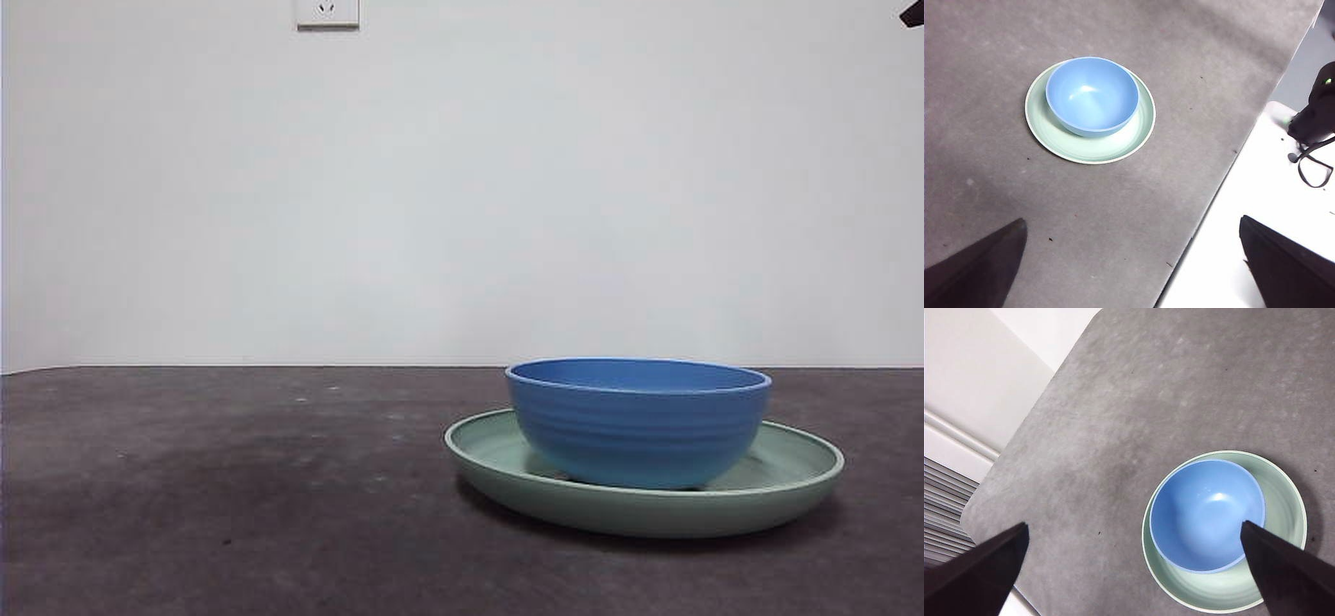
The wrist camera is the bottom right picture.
depth reading for the bowl near [1203, 513]: 391 mm
the surface at [1083, 409] z-depth: 690 mm
depth to the surface at [1032, 381]: 1419 mm
nearer the camera, the surface at [957, 394] or the surface at [1304, 528]: The surface at [1304, 528]
the surface at [964, 469] depth value: 1250 mm
the surface at [1050, 460] distance to camera: 661 mm
